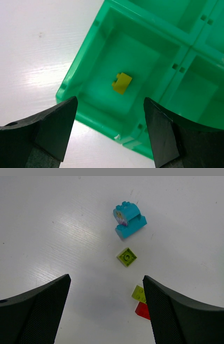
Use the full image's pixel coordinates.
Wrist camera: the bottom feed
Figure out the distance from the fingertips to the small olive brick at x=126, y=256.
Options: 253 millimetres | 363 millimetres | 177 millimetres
177 millimetres
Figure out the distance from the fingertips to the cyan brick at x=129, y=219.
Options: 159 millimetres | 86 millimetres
159 millimetres
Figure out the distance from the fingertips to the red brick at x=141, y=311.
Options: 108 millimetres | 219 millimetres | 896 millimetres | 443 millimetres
219 millimetres
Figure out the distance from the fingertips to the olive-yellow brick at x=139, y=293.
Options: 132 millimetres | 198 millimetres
198 millimetres
